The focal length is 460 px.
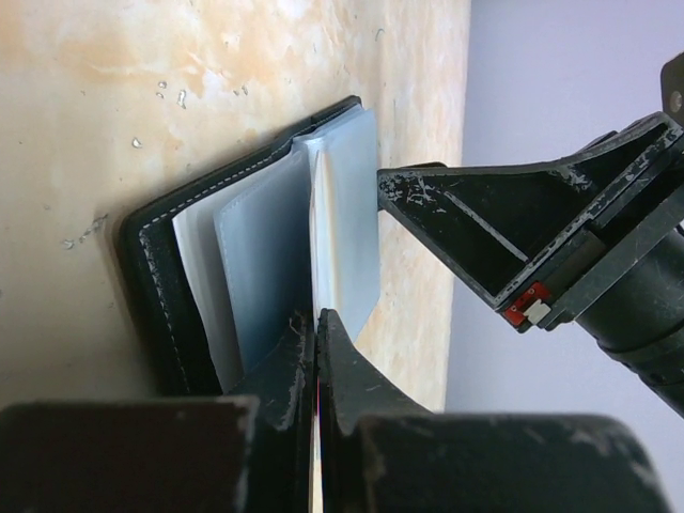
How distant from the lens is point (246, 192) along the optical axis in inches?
4.57

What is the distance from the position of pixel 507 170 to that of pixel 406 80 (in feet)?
0.463

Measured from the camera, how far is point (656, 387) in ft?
0.698

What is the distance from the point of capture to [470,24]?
26.69 inches

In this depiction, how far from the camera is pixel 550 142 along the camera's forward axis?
657mm

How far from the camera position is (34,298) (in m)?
0.074

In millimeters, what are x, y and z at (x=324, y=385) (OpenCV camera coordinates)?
(-3, 24, 85)

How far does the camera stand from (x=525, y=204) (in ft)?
0.670

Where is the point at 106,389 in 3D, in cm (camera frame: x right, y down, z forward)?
(-4.7, 2.7, 9.0)

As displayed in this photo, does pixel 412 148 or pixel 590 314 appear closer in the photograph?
pixel 590 314

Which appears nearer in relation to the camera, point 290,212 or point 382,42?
point 290,212

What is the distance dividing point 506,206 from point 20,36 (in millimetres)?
184

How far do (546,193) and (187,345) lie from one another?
164 millimetres

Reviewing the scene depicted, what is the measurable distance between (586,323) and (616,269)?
0.039m

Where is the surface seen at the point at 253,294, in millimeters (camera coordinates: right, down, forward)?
(-24, 10, 122)

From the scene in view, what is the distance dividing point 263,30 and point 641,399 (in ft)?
2.165

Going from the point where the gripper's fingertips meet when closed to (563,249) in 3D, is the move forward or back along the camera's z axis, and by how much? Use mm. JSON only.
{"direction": "forward", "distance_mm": 45}

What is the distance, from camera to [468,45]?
70.1 centimetres

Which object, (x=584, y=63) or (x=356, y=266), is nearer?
(x=356, y=266)

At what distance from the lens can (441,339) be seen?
553 millimetres

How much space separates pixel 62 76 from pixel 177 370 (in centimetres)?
6.4

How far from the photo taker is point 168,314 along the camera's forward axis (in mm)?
96

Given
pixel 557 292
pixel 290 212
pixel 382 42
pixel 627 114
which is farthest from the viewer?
pixel 627 114

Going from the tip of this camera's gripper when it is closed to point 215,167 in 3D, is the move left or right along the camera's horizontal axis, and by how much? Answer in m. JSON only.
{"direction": "left", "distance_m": 0.025}

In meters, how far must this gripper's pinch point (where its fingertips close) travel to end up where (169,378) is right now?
0.056

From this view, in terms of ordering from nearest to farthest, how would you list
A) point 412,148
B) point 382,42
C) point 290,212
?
point 290,212, point 382,42, point 412,148

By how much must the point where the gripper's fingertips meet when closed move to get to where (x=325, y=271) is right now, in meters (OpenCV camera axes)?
(0.002, -0.014, 0.015)
